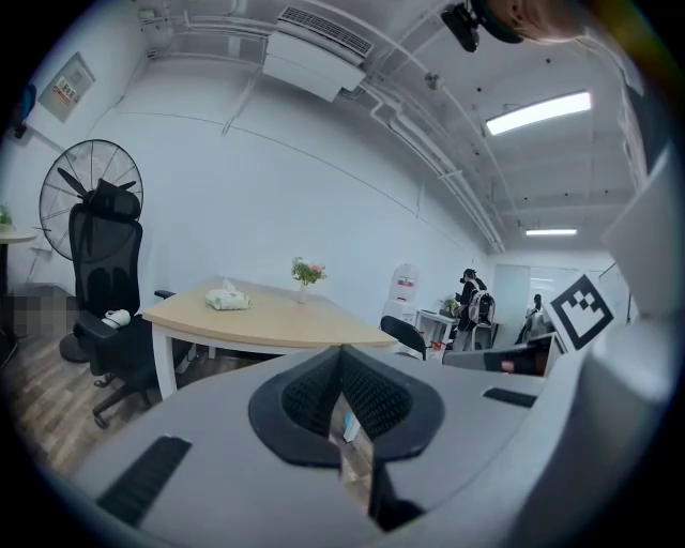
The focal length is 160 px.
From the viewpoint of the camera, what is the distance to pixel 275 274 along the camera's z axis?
1384 mm

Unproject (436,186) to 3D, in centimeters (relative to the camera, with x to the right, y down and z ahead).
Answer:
(173.1, -153.1, 251.5)

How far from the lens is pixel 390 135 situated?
1.959 m

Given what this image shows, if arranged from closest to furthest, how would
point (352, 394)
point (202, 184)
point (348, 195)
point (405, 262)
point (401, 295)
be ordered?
point (352, 394), point (202, 184), point (348, 195), point (401, 295), point (405, 262)

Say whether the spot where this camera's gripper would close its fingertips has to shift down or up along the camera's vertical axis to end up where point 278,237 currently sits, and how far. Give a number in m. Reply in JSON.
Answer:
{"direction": "up", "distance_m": 0.352}

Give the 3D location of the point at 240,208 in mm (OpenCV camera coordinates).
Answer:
(-863, -532, 1200)

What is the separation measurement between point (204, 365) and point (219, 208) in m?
1.315

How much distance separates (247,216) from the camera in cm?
123.7

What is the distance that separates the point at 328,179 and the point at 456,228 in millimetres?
2898

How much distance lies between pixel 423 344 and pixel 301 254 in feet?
4.051

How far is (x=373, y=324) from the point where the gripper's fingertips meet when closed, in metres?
1.990

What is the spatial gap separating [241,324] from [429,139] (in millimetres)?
2406

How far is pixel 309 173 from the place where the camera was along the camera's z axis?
1463 millimetres

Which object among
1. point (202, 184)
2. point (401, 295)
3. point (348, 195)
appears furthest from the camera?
point (401, 295)

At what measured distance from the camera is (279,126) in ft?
4.157

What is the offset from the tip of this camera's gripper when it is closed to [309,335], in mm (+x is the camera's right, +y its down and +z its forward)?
(-124, 188, 455)

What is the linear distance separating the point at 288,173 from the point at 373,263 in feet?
4.340

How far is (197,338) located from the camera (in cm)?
36.7

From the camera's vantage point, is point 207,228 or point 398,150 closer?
point 207,228

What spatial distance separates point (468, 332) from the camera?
1.653 m

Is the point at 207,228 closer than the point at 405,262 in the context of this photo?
Yes

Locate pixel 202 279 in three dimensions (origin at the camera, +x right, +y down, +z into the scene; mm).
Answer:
(-1148, 80, 1098)

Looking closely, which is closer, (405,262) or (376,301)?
(376,301)

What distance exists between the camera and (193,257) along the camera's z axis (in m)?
1.049

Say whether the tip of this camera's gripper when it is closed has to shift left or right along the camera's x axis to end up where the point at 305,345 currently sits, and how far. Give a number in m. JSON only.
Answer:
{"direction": "left", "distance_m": 0.131}

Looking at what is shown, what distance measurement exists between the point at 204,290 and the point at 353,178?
175.7 centimetres

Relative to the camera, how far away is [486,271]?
161.98 inches
